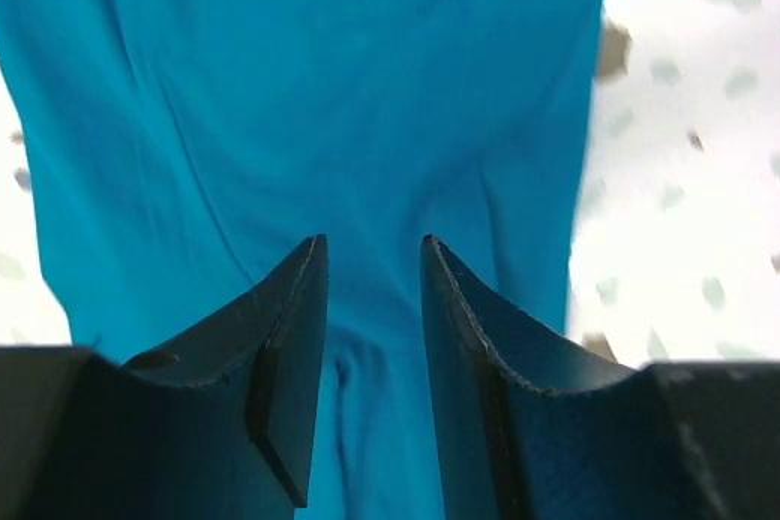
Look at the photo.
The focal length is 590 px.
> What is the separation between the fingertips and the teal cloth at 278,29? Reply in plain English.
From the end effector fingertips to the teal cloth it is 10.2 centimetres.
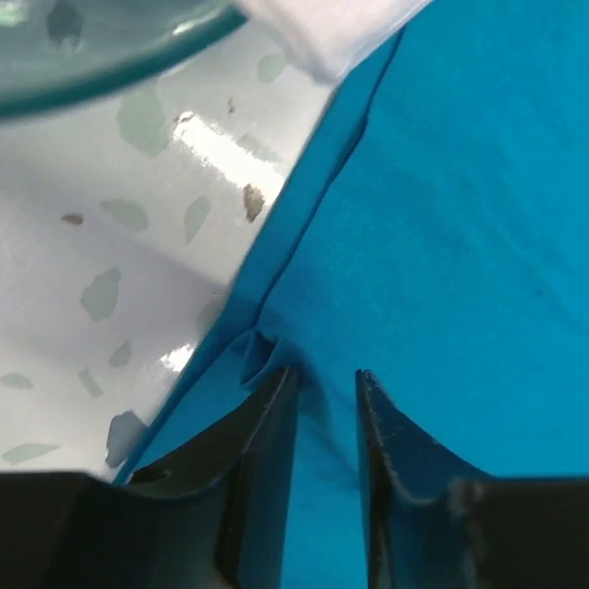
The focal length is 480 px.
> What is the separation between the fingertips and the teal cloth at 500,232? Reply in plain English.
From the end effector fingertips to the teal cloth at 500,232 it is 10.7 centimetres.
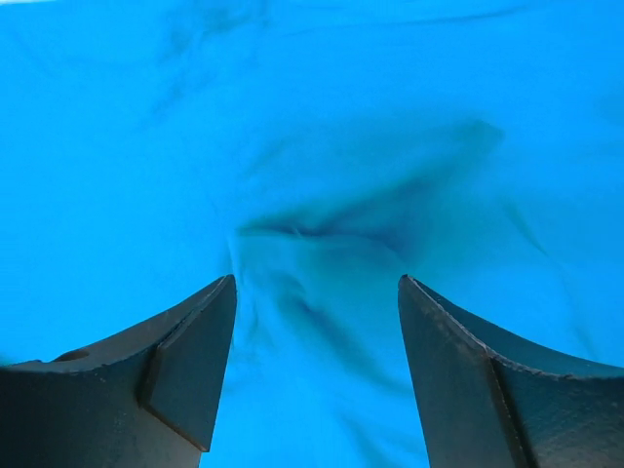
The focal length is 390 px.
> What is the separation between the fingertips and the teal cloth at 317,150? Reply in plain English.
From the end effector fingertips to the teal cloth it is 8.5 centimetres.
